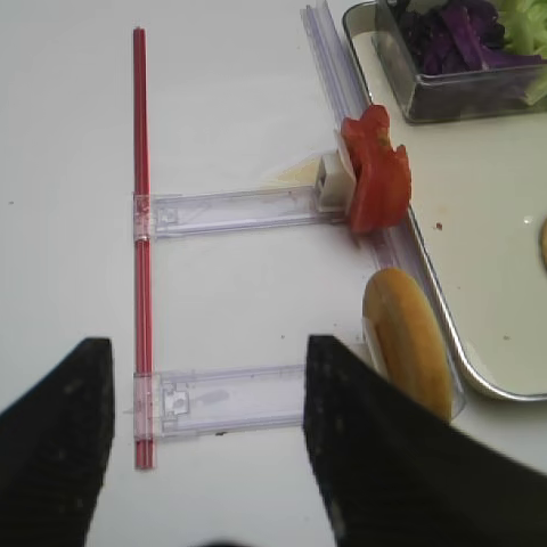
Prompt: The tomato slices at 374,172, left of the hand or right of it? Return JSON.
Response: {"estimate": "right"}

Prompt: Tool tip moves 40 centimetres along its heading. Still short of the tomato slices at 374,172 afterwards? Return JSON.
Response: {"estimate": false}

